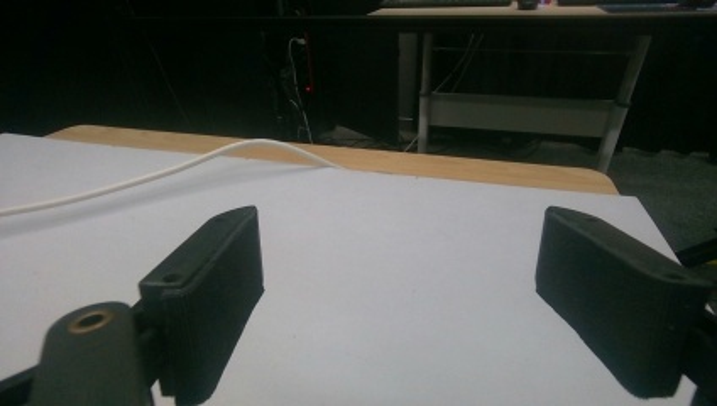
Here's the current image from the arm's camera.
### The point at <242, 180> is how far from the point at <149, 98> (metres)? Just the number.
1.323

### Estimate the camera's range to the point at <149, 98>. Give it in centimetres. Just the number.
144.5

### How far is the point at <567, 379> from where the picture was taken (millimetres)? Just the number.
192

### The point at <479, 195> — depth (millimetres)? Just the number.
354

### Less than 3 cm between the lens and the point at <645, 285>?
no

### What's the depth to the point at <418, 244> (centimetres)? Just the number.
29.2

